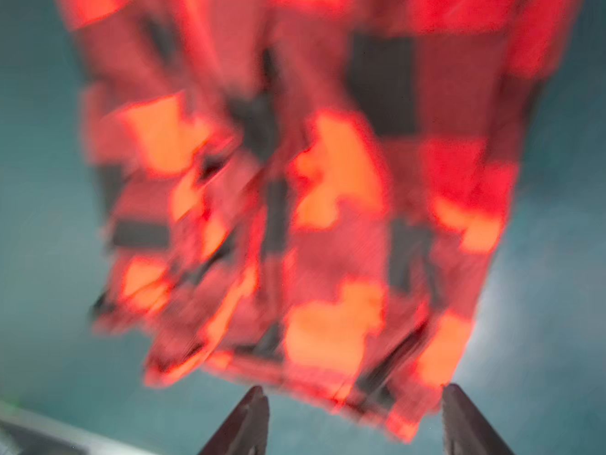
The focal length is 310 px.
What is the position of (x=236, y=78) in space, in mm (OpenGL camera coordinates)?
(-28, 63, -144)

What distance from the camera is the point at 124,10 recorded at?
0.530 feet

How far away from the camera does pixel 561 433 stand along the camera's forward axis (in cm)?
16.3

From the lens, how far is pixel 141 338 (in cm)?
25.8

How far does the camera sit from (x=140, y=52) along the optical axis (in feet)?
0.540

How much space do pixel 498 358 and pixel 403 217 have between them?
10.3cm

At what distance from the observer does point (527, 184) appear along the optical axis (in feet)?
0.441

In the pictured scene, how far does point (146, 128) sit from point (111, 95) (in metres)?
0.027

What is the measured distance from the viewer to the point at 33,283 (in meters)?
0.280

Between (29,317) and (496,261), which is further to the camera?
(29,317)

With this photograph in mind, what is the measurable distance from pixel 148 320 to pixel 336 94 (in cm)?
17.0

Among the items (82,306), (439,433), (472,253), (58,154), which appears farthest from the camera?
(82,306)

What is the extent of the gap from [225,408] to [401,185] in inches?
8.54

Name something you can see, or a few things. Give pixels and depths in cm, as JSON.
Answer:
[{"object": "red-and-black plaid shirt", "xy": [328, 176], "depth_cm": 14.6}]

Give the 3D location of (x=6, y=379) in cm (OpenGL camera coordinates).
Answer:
(-28.1, -13.7, -33.8)

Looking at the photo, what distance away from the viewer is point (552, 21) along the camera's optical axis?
4.30 inches

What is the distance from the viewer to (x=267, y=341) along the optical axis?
0.602 feet

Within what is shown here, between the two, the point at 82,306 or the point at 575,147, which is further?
the point at 82,306
